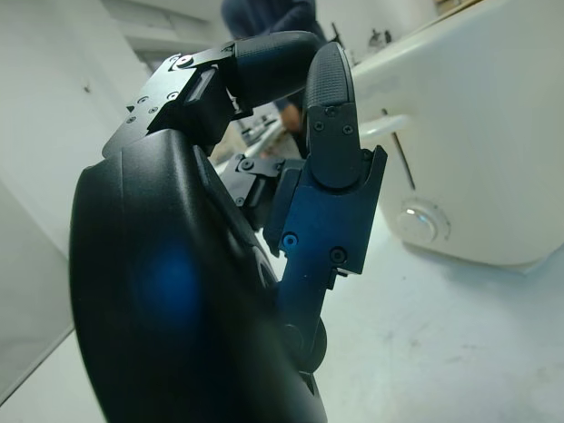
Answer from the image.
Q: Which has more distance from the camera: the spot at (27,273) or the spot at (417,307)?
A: the spot at (27,273)
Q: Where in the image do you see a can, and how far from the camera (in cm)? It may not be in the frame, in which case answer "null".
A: null
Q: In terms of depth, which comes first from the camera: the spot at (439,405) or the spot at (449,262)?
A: the spot at (439,405)
